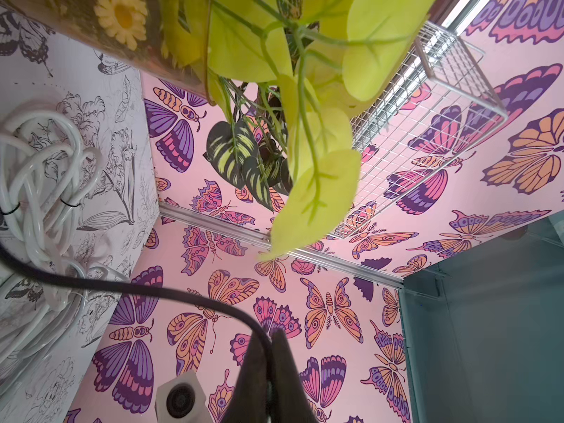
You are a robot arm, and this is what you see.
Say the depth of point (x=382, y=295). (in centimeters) 92.6 cm or so.
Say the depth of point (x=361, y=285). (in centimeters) 91.3 cm or so.
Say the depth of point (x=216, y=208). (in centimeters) 73.9 cm or so.
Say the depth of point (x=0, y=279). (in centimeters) 22.2 cm or so.
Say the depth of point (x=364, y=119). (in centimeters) 40.8 cm or so.
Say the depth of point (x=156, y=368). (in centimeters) 58.6 cm or so.
